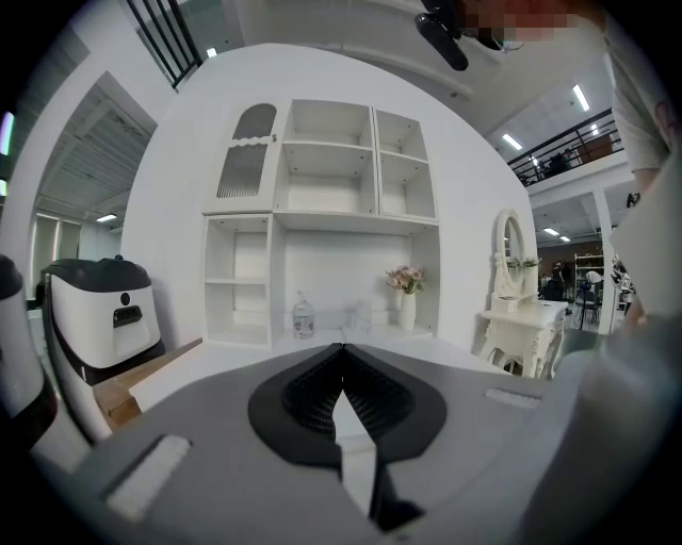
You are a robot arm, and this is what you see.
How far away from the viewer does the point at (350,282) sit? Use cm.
80.6 cm
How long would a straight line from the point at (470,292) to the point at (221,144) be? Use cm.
161.3 cm
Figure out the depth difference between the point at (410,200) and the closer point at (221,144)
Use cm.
32.6 cm
